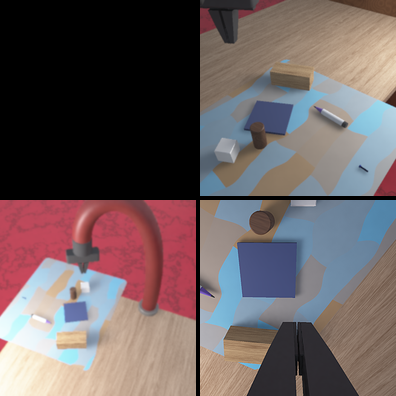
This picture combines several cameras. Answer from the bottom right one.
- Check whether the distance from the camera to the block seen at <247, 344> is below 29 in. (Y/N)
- Y
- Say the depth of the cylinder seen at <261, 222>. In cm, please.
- 24.0 cm
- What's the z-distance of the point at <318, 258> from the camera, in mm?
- 325 mm
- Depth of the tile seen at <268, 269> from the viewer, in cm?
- 32.2 cm
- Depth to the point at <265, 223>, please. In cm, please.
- 24.1 cm
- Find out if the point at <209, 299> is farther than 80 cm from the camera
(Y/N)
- N
